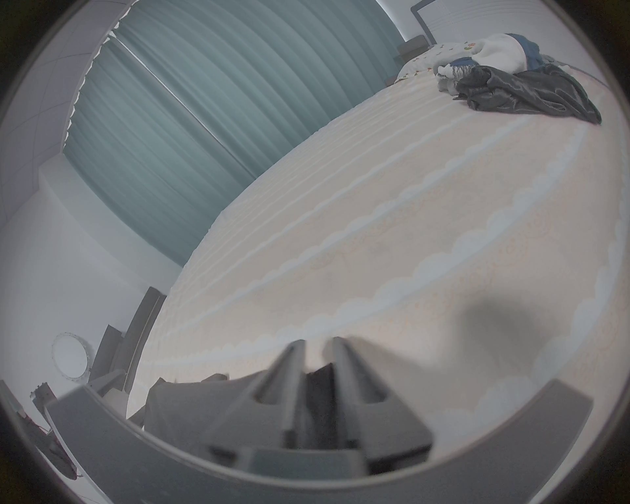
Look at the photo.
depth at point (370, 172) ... 19.9 centimeters
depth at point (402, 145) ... 19.4 centimeters
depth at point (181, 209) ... 144.2 centimeters
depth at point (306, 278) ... 15.3 centimeters
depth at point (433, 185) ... 12.3 centimeters
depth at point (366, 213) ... 15.6 centimeters
